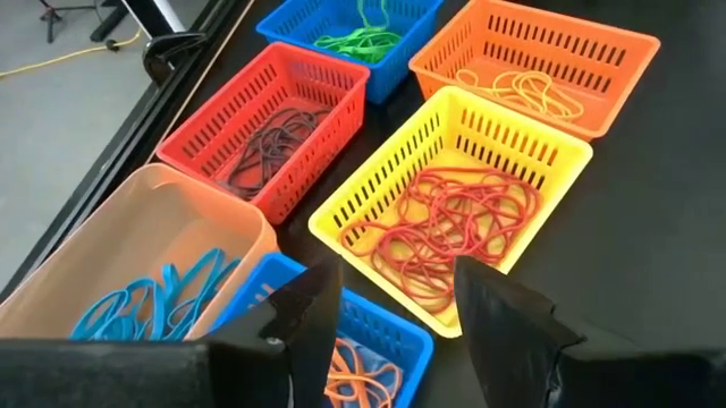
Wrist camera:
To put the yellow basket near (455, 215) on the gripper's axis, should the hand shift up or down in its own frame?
Move the gripper down.

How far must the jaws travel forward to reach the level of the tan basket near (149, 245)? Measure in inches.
About 6.6 in along the axis.

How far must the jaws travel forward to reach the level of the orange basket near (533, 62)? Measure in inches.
About 10.4 in along the axis.

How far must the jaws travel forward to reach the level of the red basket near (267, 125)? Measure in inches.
About 10.6 in along the axis.

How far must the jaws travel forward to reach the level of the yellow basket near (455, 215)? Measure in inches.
About 6.3 in along the axis.

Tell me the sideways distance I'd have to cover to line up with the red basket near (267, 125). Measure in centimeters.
Should be 10.9 cm left.

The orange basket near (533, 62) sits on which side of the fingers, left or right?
Right, as far as I can tell.

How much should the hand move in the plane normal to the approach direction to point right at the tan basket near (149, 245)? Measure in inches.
The gripper should go 7.3 in left and 2.9 in down.

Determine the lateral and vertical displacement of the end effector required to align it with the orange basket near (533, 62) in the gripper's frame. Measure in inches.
Go 5.6 in right and 2.6 in up.

